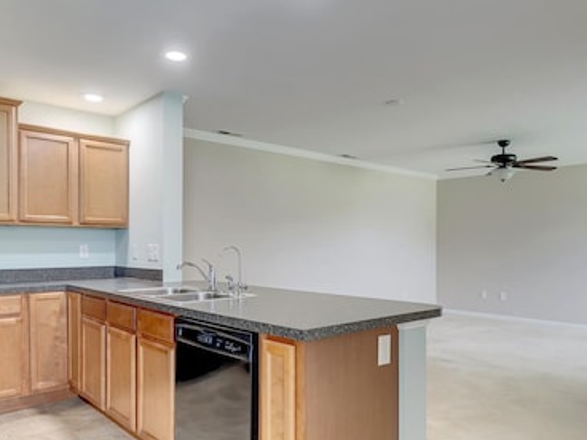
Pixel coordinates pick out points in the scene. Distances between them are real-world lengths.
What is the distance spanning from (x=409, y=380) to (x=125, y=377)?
5.70 feet

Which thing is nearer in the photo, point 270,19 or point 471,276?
point 270,19

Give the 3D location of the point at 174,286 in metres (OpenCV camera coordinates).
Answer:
(-0.89, 0.50, 3.45)

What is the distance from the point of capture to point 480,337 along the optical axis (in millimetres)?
6453

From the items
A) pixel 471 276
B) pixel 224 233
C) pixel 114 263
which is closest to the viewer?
pixel 114 263

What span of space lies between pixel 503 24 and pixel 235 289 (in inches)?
85.1

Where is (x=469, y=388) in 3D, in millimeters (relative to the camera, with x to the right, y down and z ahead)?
(1544, 1492, 4138)

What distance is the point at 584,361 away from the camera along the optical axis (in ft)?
17.1

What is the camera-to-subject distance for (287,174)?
6.17m

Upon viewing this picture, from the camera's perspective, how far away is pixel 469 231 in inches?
332

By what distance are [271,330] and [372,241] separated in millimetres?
5788

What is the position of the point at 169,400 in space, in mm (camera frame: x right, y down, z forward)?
(-661, 965, 2413)

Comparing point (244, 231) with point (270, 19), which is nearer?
point (270, 19)

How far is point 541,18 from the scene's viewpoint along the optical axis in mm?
2717

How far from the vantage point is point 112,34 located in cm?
278

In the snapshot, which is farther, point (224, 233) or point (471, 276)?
point (471, 276)

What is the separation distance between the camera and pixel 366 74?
3.52 meters

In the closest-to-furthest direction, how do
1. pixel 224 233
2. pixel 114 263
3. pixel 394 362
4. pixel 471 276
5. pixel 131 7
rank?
pixel 394 362 < pixel 131 7 < pixel 114 263 < pixel 224 233 < pixel 471 276

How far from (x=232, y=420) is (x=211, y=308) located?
53cm

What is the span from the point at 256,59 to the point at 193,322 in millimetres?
1863

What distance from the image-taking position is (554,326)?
730cm

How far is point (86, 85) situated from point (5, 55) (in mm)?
638

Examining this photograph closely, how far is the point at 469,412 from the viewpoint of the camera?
355cm
